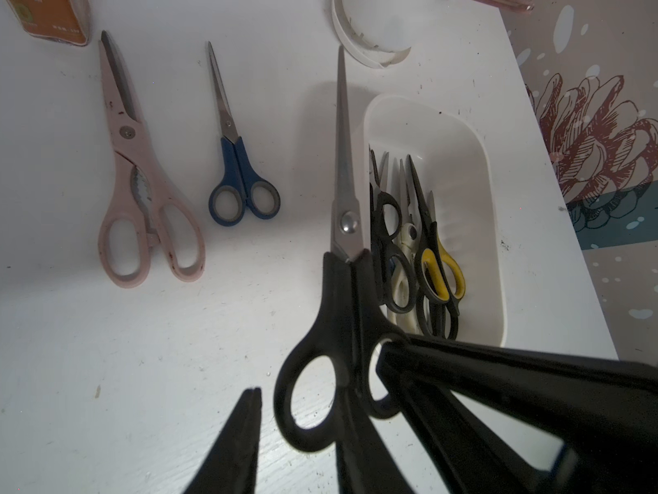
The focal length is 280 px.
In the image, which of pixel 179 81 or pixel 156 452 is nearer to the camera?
pixel 156 452

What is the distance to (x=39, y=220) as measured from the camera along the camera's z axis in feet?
0.585

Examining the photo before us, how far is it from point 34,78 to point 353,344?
0.973ft

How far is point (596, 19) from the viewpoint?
0.490m

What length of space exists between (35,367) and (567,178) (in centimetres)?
77.9

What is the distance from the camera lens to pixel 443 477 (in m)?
0.090

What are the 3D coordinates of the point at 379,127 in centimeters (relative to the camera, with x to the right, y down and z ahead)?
(5.2, -11.9, 30.0)

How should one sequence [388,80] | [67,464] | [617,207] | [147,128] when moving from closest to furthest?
[67,464] → [147,128] → [388,80] → [617,207]

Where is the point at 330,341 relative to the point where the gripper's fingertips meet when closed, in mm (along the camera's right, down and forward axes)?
(10, -15, 12)

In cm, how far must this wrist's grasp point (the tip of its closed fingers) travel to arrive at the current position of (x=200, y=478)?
4.2

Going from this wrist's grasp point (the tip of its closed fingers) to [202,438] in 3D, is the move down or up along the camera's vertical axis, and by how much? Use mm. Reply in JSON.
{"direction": "down", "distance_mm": 91}

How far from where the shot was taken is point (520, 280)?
1.380 feet

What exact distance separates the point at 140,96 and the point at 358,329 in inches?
10.20

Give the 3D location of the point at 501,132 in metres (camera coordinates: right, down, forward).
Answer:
(0.265, -0.167, 0.460)

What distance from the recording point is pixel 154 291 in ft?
0.680

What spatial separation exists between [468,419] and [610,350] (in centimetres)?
56.8

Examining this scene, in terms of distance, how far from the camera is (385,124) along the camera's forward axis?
0.297 meters

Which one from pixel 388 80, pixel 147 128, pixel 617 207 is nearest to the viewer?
pixel 147 128

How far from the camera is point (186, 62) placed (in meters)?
0.247

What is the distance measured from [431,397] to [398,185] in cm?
26.2

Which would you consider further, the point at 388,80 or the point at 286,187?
the point at 388,80

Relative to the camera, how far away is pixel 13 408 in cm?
16.0

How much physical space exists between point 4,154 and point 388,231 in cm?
33.1

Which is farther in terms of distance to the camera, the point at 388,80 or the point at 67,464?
the point at 388,80

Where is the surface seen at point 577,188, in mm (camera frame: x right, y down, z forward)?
(452, -102, 560)

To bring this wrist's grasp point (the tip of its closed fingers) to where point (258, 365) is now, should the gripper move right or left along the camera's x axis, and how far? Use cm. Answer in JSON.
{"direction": "left", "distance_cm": 5.1}

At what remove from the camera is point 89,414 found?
0.583 feet
